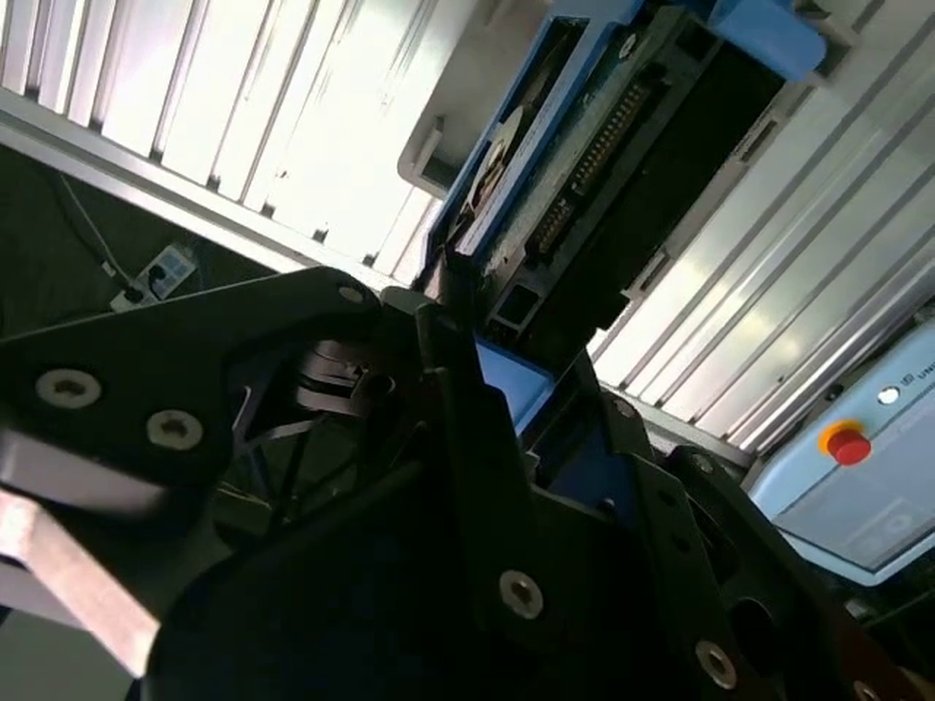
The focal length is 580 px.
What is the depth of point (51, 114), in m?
0.374
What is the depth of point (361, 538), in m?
0.072
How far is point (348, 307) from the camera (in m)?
0.108
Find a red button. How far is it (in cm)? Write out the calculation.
Location: (849, 446)
Endpoints: (835, 433), (862, 460)
Span in the image = √((862 − 835)² + (460 − 433)²) = 38 px
True span ≈ 3.0 cm
Distance from the camera = focal length × true span ÷ span in the image = 580 × 3.0 ÷ 38 = 45.8 cm
